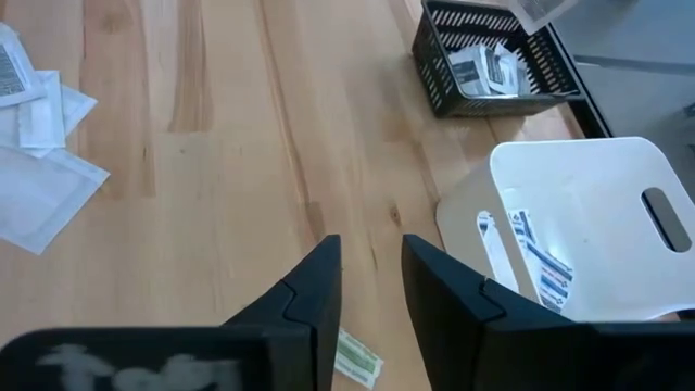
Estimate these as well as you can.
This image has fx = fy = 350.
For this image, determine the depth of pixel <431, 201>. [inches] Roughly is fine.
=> From the viewpoint of this photo, pixel <431, 201> is 12 inches away.
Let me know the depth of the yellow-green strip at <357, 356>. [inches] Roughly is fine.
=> The depth of the yellow-green strip at <357, 356> is 9 inches.
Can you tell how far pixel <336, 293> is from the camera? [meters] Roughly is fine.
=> Relative to the camera, pixel <336, 293> sits at a depth of 0.08 meters.
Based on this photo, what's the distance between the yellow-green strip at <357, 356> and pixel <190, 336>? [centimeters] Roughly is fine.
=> In the real scene, the yellow-green strip at <357, 356> and pixel <190, 336> are separated by 22 centimeters, point to point.
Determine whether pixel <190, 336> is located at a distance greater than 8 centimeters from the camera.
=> no
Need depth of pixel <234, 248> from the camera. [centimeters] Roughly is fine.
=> Seen from the camera, pixel <234, 248> lies at a depth of 24 centimeters.
